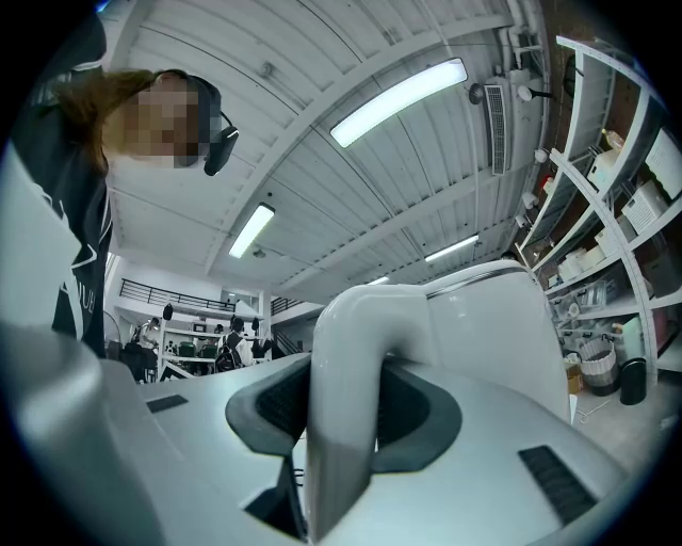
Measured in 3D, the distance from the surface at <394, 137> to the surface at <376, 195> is 0.85 metres.
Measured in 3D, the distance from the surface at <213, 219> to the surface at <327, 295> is 3.83 metres.
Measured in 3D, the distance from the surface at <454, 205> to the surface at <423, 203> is 0.72 metres.
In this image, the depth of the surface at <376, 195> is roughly 2.17 metres.
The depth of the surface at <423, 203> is 2.31 metres.
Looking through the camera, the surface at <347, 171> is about 1.78 metres away.
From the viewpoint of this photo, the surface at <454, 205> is 2.42 metres away.
